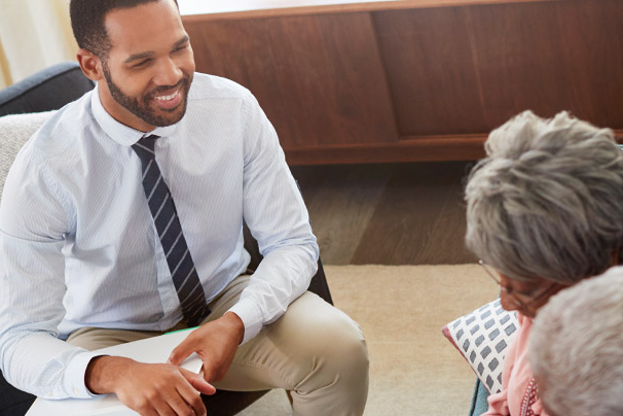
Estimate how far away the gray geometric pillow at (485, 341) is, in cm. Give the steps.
Endpoints: (448, 323), (500, 391)
True size ≈ 14.3 cm
Apparent size = sqrt((500 - 448)^2 + (391 - 323)^2) = 86 px
Focal length ≈ 930 px
Distance = focal length * true size / apparent size = 930 * 14.3 / 86 = 154.6 cm
